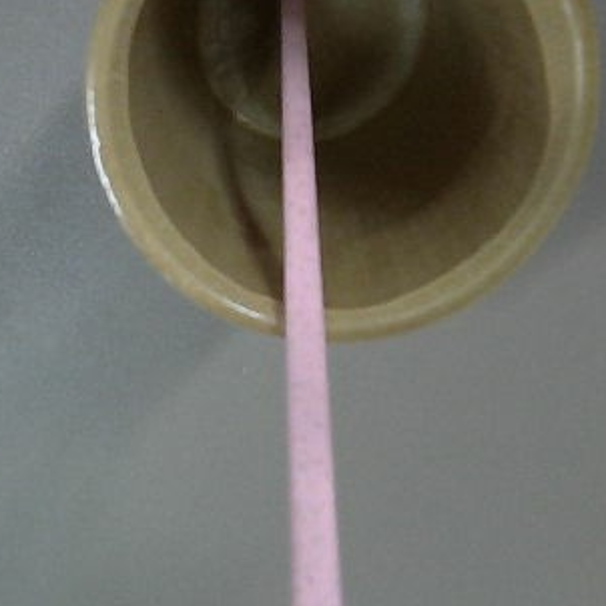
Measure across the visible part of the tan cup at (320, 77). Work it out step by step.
Actual size ≈ 8.6 cm
Opposite edges: (90, 51), (594, 110)
Size in the image = √((594 - 90)² + (110 - 51)²) = 507 px
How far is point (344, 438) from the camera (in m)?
0.311
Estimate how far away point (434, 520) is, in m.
0.321
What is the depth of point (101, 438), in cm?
31.5
